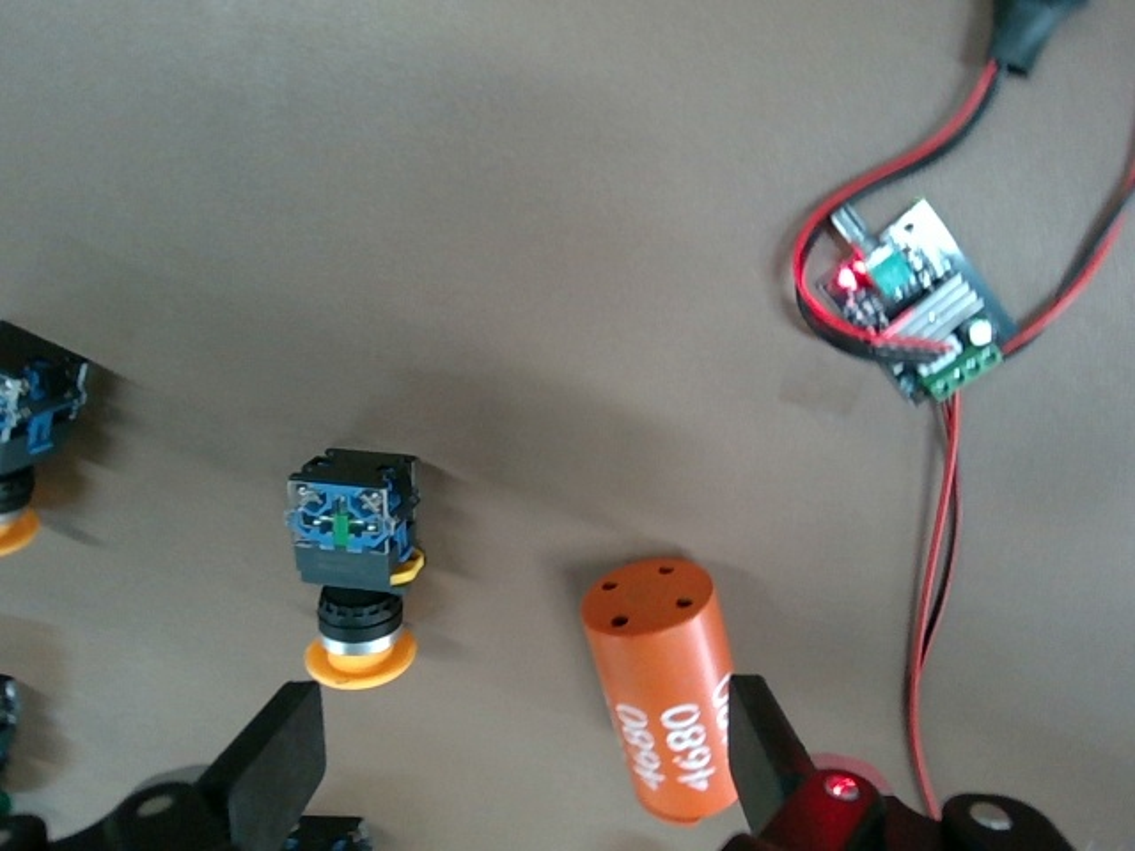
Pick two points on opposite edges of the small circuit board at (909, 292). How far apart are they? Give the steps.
True size ≈ 6.3 cm
Edges: (845, 206), (974, 378)
Size in pixels = √((974 - 845)² + (378 - 206)²) = 215 px
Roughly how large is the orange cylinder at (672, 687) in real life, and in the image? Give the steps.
True size ≈ 8.9 cm
Edges: (635, 562), (711, 815)
Size in pixels = √((711 - 635)² + (815 - 562)²) = 264 px
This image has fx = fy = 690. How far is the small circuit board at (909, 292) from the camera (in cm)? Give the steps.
Distance from the camera = focal length × true size / size in pixels = 690 × 6.3 / 215 = 20.2 cm
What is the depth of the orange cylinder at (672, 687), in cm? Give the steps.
Distance from the camera = focal length × true size / size in pixels = 690 × 8.9 / 264 = 23.3 cm
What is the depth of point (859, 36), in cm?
18.1
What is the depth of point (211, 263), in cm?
22.3
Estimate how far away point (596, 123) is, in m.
0.195
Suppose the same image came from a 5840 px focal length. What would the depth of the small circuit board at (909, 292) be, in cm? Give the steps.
Distance from the camera = focal length × true size / size in pixels = 5840 × 6.3 / 215 = 171.1 cm
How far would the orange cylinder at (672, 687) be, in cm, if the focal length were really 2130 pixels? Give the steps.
Distance from the camera = focal length × true size / size in pixels = 2130 × 8.9 / 264 = 71.8 cm
